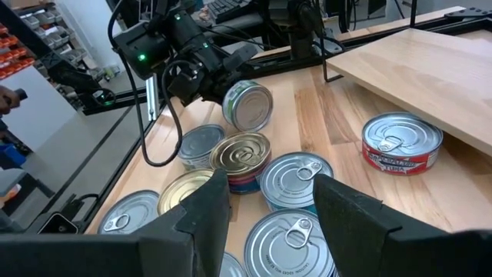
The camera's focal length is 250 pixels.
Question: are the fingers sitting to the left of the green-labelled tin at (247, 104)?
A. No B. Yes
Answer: A.

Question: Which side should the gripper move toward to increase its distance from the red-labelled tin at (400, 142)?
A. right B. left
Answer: B.

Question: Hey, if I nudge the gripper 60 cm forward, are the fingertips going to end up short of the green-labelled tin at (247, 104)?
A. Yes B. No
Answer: B.

